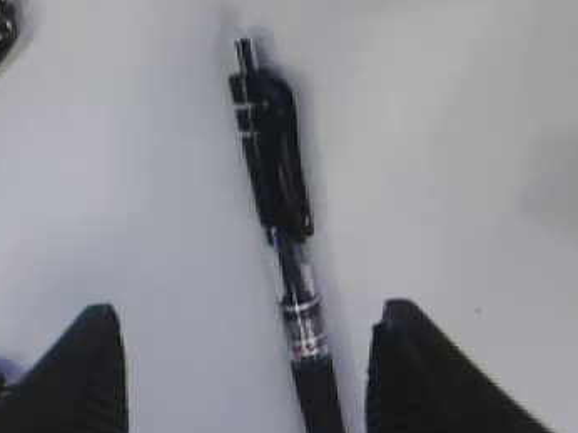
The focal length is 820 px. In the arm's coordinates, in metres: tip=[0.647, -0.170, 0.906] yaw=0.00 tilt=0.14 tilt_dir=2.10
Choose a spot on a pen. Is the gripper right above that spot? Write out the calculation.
Pen: at (264, 101)
Where the gripper would land: (260, 138)
Gap right in the image ≈ 0.001 m
Gap up in the image ≈ 0.010 m
Image right, in the arm's axes = (cos(yaw), sin(yaw)) = (cos(0.00), sin(0.00)) = (1.000, 0.000)
Image up, in the arm's axes = (-sin(yaw), cos(yaw)) = (0.000, 1.000)
Move = gap right · image right + gap up · image up = 0.001 · (1.000, 0.000) + 0.010 · (0.000, 1.000) = (0.001, 0.010) m
Goal = tip + move = (0.647, -0.170) + (0.001, 0.010) = (0.648, -0.160) m
Length of the move = √(0.001² + 0.010²) = 0.010 m
Lined up (within 0.02 m)? 0.010 < 0.02, so yes
